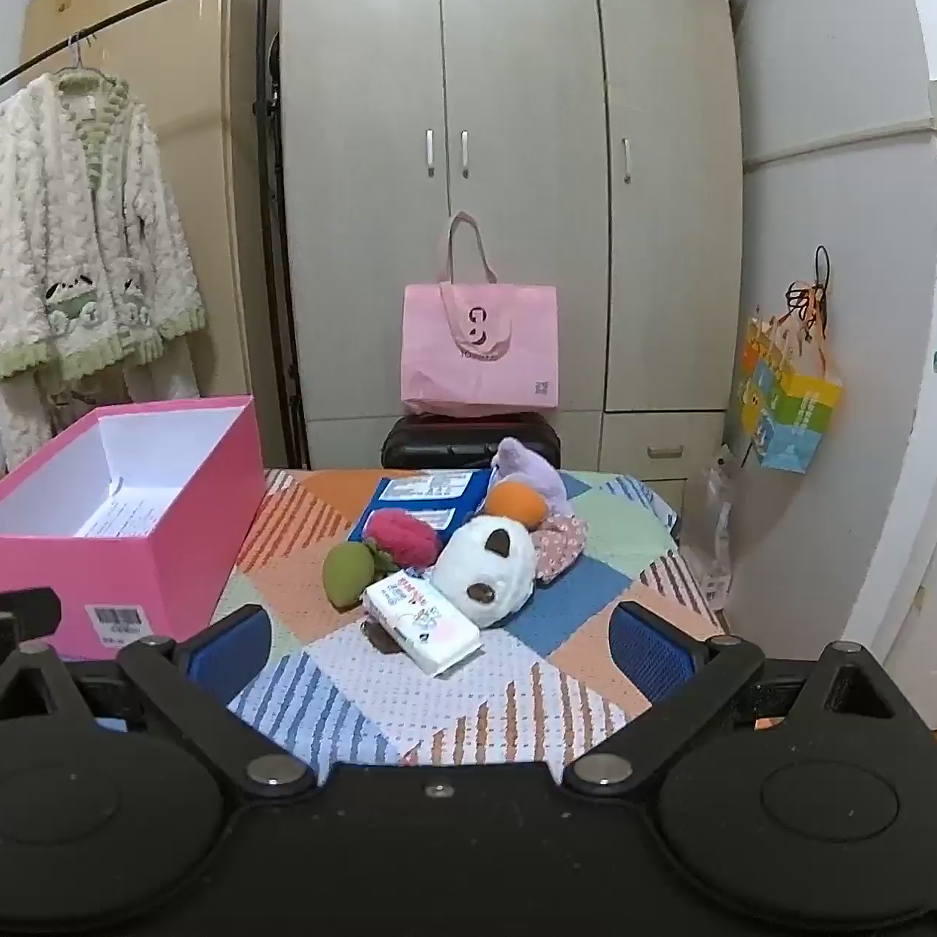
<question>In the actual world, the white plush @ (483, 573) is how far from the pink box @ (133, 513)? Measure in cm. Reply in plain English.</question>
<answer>The 3D distance between the white plush @ (483, 573) and the pink box @ (133, 513) comes to 41.4 cm.</answer>
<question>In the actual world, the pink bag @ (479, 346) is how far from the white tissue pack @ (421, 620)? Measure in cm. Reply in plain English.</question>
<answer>The 3D distance between the pink bag @ (479, 346) and the white tissue pack @ (421, 620) comes to 81.6 cm.</answer>
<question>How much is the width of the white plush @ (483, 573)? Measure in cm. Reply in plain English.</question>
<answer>The estimated width of the white plush @ (483, 573) is 7.1 cm.</answer>
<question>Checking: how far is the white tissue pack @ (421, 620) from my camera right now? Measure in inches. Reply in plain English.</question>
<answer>The white tissue pack @ (421, 620) has a depth from the camera of 14.5 in.</answer>
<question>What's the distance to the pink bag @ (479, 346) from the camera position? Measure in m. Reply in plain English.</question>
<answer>The camera sees the pink bag @ (479, 346) at a depth of 1.089 m.</answer>
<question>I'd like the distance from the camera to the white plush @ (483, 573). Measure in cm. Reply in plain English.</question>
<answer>From the lens, the white plush @ (483, 573) is about 37.3 cm away.</answer>
